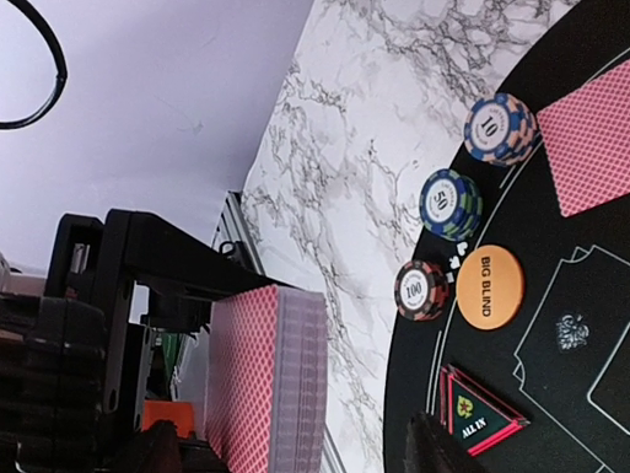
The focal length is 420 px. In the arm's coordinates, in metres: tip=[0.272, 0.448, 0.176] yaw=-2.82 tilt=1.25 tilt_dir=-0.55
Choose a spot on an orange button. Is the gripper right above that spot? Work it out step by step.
Orange button: pixel (489, 289)
Going straight down, the gripper lands at: (584, 381)
Error right in the image ≈ -0.052 m
Error up in the image ≈ 0.059 m
Image right, in the arm's axes = (cos(yaw), sin(yaw)) = (cos(-2.82), sin(-2.82)) = (-0.949, -0.316)
Image up, in the arm's axes = (-sin(yaw), cos(yaw)) = (0.316, -0.949)
Move = error right * image right + error up * image up = -0.052 * (-0.949, -0.316) + 0.059 * (0.316, -0.949) = (0.068, -0.040) m
New position = tip + move = (0.272, 0.448) + (0.068, -0.040) = (0.340, 0.408) m
Distance to move = sqrt(0.068^2 + (-0.040)^2) = 0.079 m
Lined up (within 0.02 m)? 0.079 >= 0.02, so no
